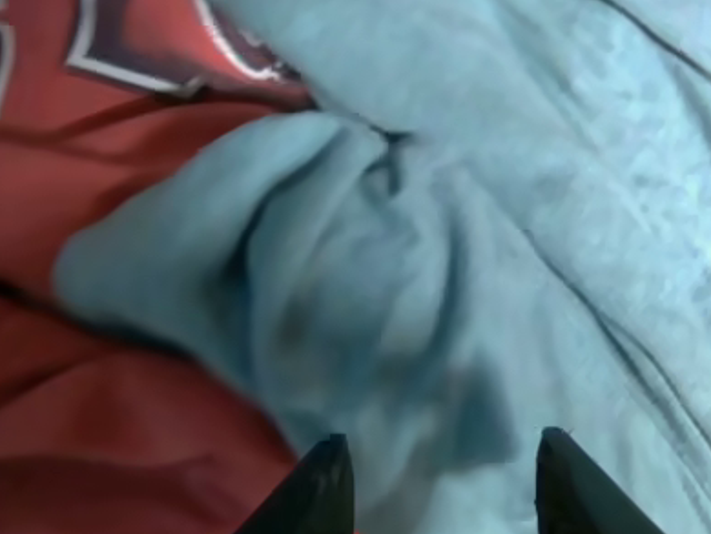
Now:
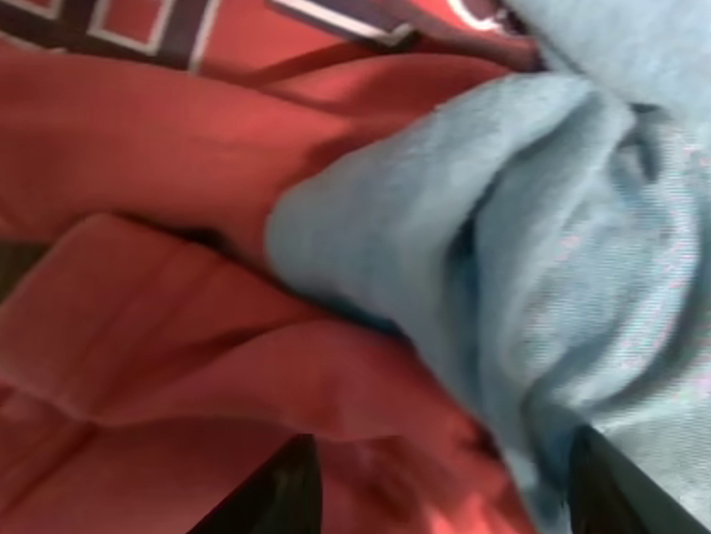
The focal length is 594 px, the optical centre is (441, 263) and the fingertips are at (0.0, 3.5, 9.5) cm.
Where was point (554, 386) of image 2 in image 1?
[329, 376]
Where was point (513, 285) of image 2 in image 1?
[278, 293]
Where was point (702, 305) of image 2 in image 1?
[454, 294]
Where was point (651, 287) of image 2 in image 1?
[407, 283]
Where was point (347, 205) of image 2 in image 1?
[126, 241]
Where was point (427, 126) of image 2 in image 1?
[191, 167]
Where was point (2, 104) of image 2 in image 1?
out of view
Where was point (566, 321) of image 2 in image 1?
[334, 321]
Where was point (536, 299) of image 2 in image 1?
[305, 305]
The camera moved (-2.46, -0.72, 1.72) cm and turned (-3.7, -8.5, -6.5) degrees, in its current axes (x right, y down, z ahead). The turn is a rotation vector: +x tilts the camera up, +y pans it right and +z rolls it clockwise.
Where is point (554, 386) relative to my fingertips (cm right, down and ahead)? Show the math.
Match in image 1: (329, 376)
Lens distortion: small
With the camera's turn undone = (329, 376) rotated by (3.7, 8.5, 6.5) degrees = (409, 327)
Disparity in x = 409 − 554 = -145 px
Pixels from centre = 409 − 441 = -32 px
Depth = (focal length × move right − pixels from centre × move ahead) / disparity = (594 × (-2.46) − (-32) × 1.72) / (-145) = (-1461.24 − (-55.04)) / (-145) = -1406.2 / (-145) = 9.7 cm
Right of the camera = (x − centre x) × depth / focal length = (554 − 441) × 9.7 / 594 = 1.8 cm
Down from the camera = (y − centre y) × depth / focal length = (386 − 263) × 9.7 / 594 = 2.0 cm
Offset = (right, down, depth) − fingertips = (1.8, 2.0, 9.7) − (0.0, 3.5, 9.5) = (1.8, -1.5, 0.2) cm
Is that point where the fingertips would close? maybe
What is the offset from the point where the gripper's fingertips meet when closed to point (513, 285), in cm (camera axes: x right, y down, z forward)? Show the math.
Match in image 1: (278, 293)
Lens distortion: small
With the camera's turn undone = (278, 293) rotated by (3.7, 8.5, 6.5) degrees = (369, 241)
Disparity in x = 369 − 513 = -144 px
Pixels from centre = 369 − 441 = -72 px
Depth = (focal length × move right − pixels from centre × move ahead) / disparity = (594 × (-2.46) − (-72) × 1.72) / (-144) = (-1461.24 − (-123.84)) / (-144) = -1337.4 / (-144) = 9.3 cm
Right of the camera = (x − centre x) × depth / focal length = (513 − 441) × 9.3 / 594 = 1.1 cm
Down from the camera = (y − centre y) × depth / focal length = (285 − 263) × 9.3 / 594 = 0.3 cm
Offset = (right, down, depth) − fingertips = (1.1, 0.3, 9.3) − (0.0, 3.5, 9.5) = (1.1, -3.2, -0.2) cm
Is that point where the fingertips would close? no
